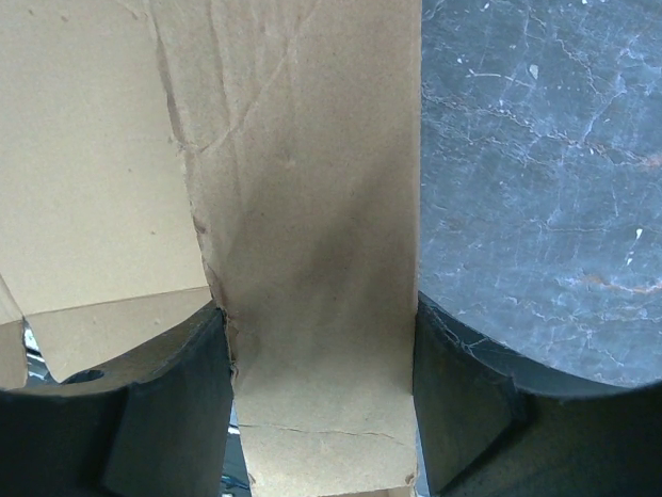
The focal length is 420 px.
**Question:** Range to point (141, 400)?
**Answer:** The depth is 6.3cm.

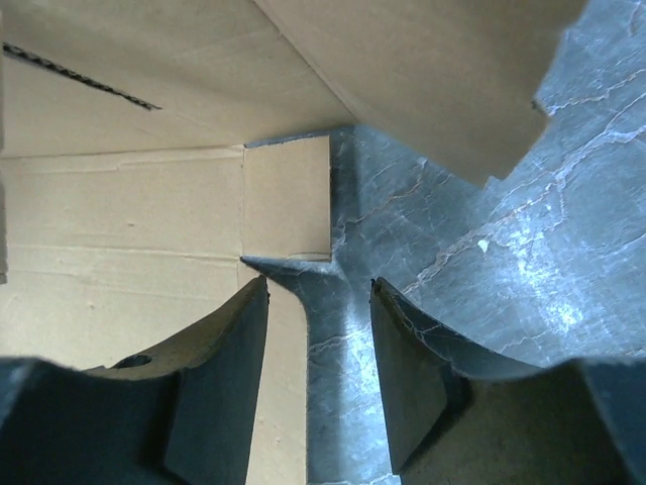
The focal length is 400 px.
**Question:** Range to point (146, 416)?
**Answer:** The depth is 5.1cm.

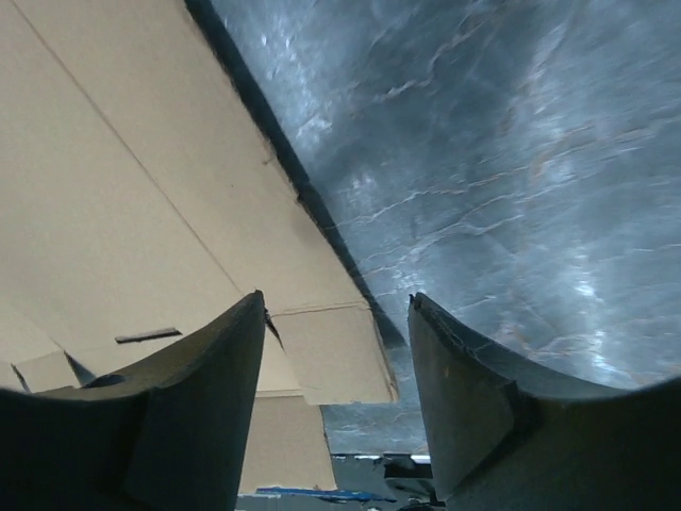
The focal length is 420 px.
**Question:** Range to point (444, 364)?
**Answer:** The depth is 10.0cm.

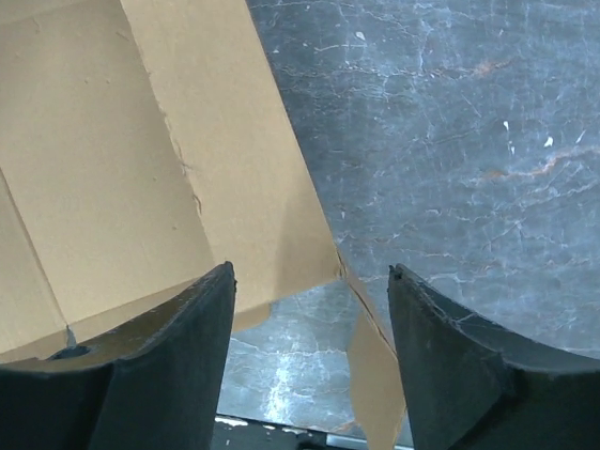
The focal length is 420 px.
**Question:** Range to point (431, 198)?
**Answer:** The depth is 38.7cm.

